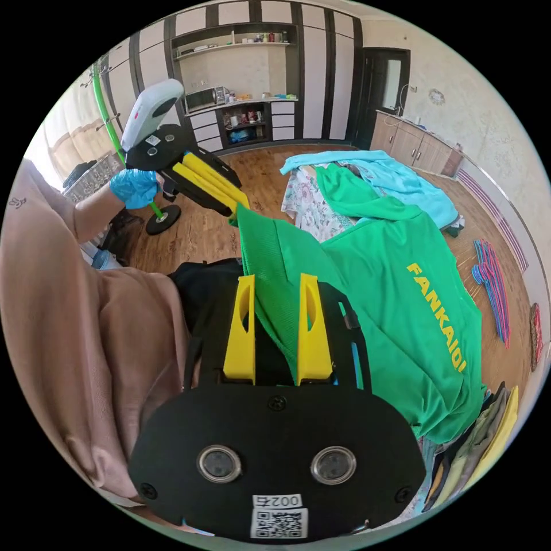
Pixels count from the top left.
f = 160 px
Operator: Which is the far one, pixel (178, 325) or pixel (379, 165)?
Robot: Pixel (379, 165) is the more distant one.
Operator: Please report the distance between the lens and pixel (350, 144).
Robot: Approximately 95.4 inches.
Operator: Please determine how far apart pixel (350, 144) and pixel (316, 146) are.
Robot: It comes to 34.4 inches.
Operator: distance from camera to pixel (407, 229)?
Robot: The depth is 12.5 inches.
